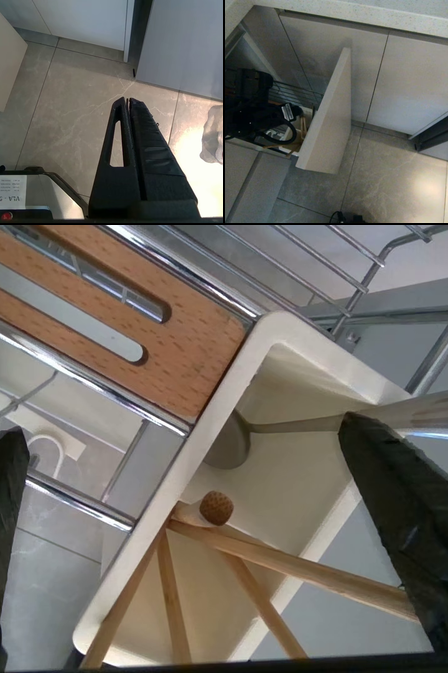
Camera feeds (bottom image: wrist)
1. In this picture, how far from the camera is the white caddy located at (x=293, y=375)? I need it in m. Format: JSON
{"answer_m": 0.203}
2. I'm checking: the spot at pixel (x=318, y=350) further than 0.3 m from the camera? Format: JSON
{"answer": false}
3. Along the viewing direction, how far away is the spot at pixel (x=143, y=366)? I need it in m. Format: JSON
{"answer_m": 0.174}
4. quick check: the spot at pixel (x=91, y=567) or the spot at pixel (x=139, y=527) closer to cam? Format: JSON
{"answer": "spot at pixel (x=139, y=527)"}
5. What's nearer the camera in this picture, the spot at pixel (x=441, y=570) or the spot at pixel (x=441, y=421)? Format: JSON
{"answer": "spot at pixel (x=441, y=570)"}
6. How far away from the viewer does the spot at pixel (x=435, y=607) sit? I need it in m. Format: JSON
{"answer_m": 0.094}
